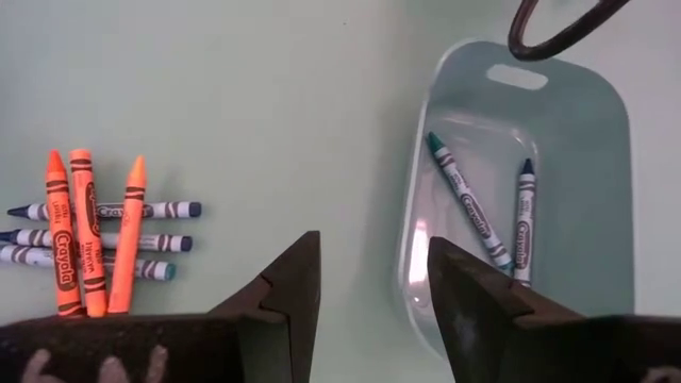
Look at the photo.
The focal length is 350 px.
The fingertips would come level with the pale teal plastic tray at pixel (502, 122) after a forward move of thirteen centimetres.
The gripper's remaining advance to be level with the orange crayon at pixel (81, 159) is seven centimetres.
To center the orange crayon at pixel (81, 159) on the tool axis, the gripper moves fourteen centimetres to the left and one centimetre up.
